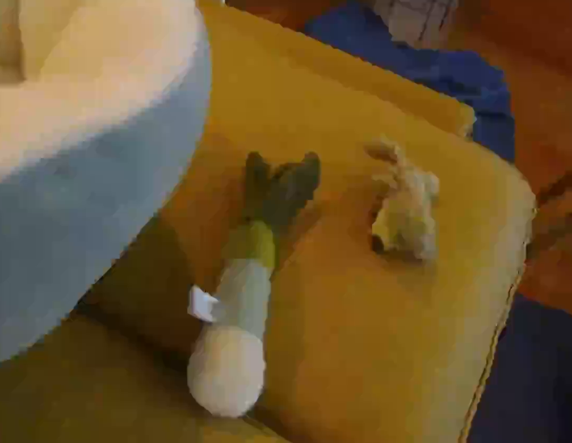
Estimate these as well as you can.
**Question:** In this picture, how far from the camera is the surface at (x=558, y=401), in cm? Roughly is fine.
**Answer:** 129

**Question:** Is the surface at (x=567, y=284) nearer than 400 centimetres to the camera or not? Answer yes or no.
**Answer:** Yes

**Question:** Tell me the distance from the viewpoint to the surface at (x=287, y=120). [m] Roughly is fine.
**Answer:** 0.62

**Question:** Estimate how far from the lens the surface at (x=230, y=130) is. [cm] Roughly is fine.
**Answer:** 58

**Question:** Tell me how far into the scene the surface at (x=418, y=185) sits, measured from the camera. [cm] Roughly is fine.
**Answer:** 50

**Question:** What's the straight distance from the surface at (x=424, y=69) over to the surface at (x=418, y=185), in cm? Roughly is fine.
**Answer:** 239

